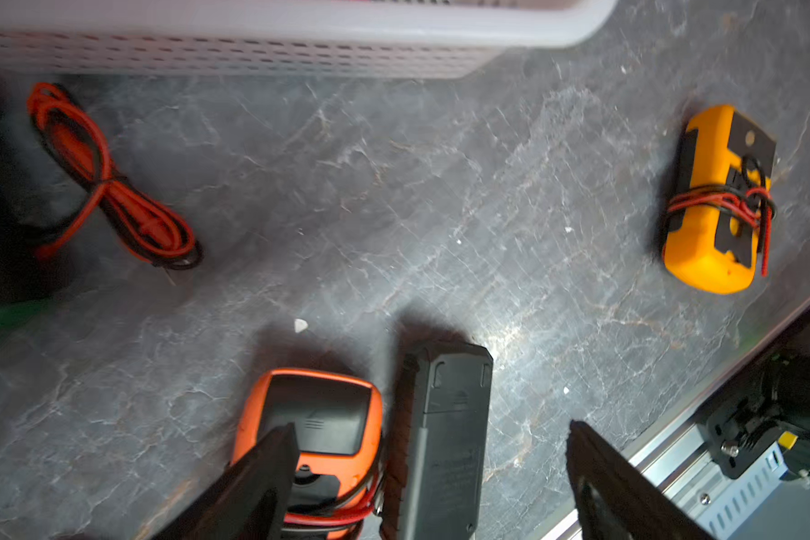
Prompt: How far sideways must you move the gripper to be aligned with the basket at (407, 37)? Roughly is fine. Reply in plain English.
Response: In the left-right direction, the basket at (407, 37) is displaced from the claw by 0.01m to the left.

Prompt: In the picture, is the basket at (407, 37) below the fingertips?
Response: No.

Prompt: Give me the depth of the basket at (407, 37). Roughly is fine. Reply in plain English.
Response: The depth of the basket at (407, 37) is 0.12m.

